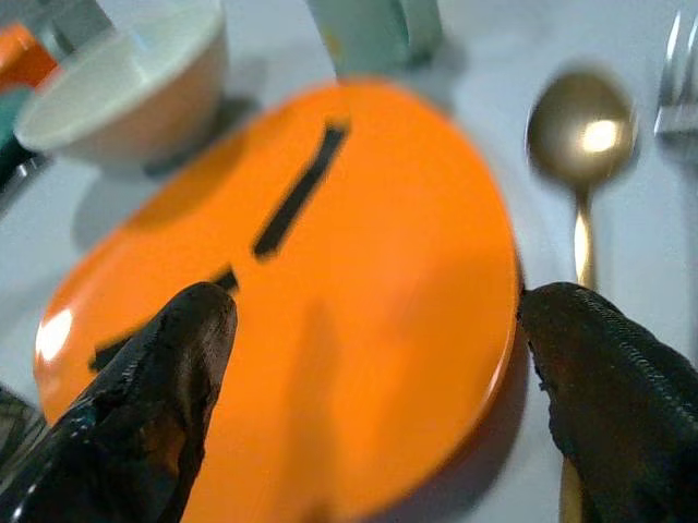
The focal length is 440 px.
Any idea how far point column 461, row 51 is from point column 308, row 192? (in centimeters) ~11.6 centimeters
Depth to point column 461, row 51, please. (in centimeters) Maybe 24.0 centimeters.
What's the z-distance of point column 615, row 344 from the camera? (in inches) I'd say 2.8 inches.
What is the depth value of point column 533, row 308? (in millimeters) About 94 millimeters from the camera.
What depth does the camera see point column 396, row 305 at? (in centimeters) Maybe 15.9 centimeters.
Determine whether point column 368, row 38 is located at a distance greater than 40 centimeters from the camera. no
